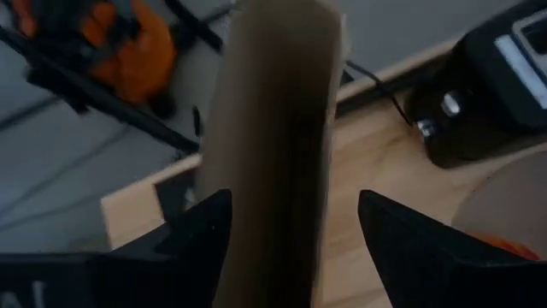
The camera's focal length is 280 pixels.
Is the point at (418, 168) further back in the scene than the point at (485, 48)?
=> yes
Straight-line distance, the point at (418, 168) to the point at (373, 266) (mm)?
=> 150 millimetres
Tell which is farther away: the point at (373, 266) or the point at (43, 248).
=> the point at (43, 248)
How much distance separates the camera from the point at (152, 134) (mm)?
=> 1181 millimetres
The point at (207, 57) and the point at (152, 134): distance (mm)?
=> 554 millimetres
Check: the point at (73, 243) nearer than 700 millimetres to camera?
=> no
distance from the point at (485, 48) to the point at (73, 243) (mm)?
=> 1901 millimetres
Tell me the distance between the camera and the point at (207, 57). [mm]
=> 1481 millimetres
